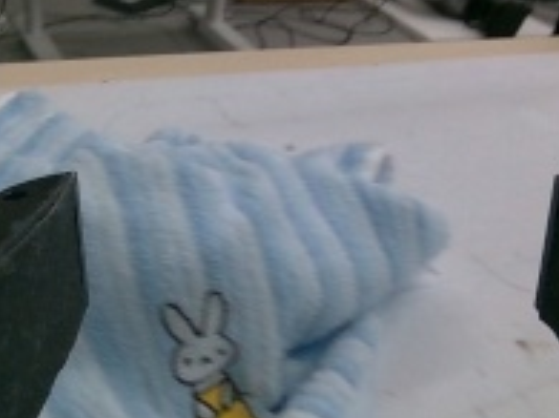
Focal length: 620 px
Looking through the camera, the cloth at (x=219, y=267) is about 18 cm away.
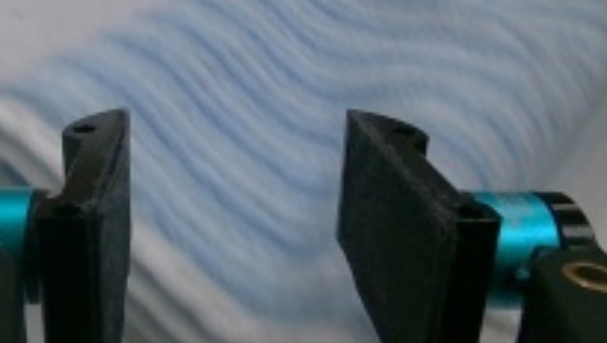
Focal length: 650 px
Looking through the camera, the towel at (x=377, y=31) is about 25 cm away.
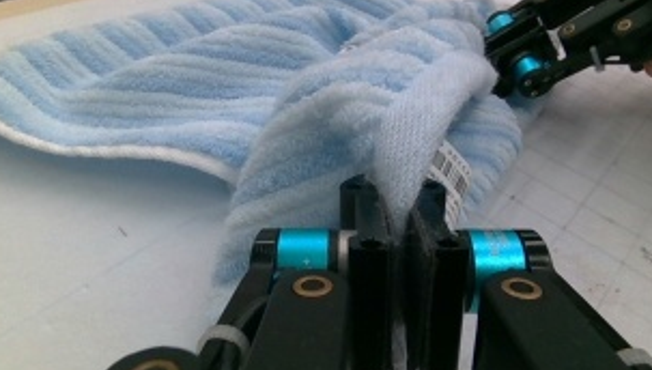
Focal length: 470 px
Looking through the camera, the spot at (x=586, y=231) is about 19 cm away.
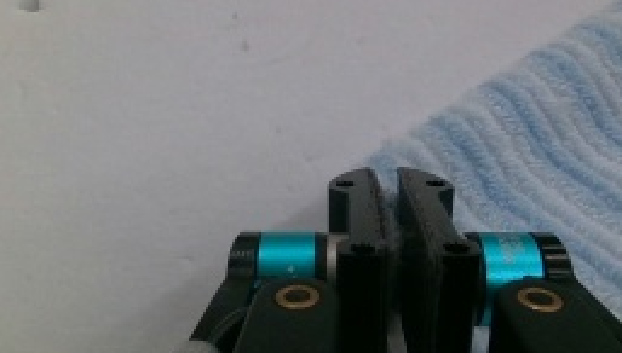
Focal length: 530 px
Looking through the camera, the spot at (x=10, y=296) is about 10 cm away.
